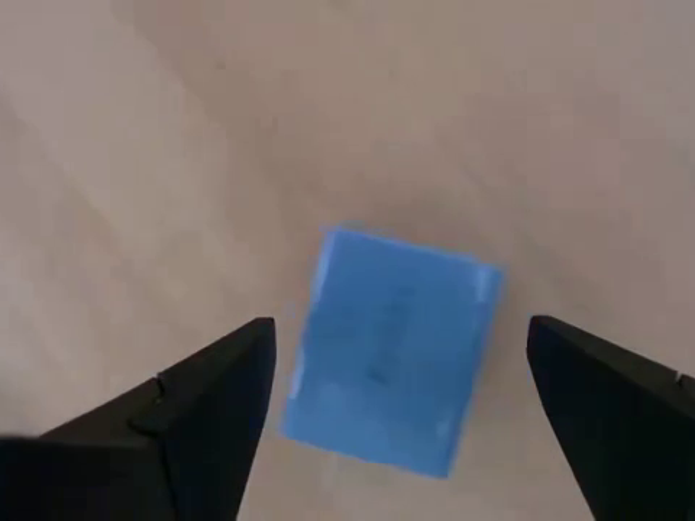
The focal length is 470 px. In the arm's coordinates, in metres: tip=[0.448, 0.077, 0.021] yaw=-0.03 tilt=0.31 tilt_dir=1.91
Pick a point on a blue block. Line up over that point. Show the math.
Blue block: at (394, 348)
Spot straight below the gripper: (408, 337)
Gap right in the image ≈ -0.004 m
Gap up in the image ≈ -0.002 m
Image right, in the arm's axes = (cos(yaw), sin(yaw)) = (cos(-0.03), sin(-0.03)) = (1.000, -0.030)
Image up, in the arm's axes = (-sin(yaw), cos(yaw)) = (0.030, 1.000)
Move = gap right × image right + gap up × image up = -0.004 × (1.000, -0.030) + (-0.002) × (0.030, 1.000) = (-0.004, -0.002) m
New position = tip + move = (0.448, 0.077) + (-0.004, -0.002) = (0.444, 0.075) m
Distance to move = √((-0.004)² + (-0.002)²) = 0.004 m
Lined up before the move (within 0.02 m)? 0.004 < 0.02, so yes
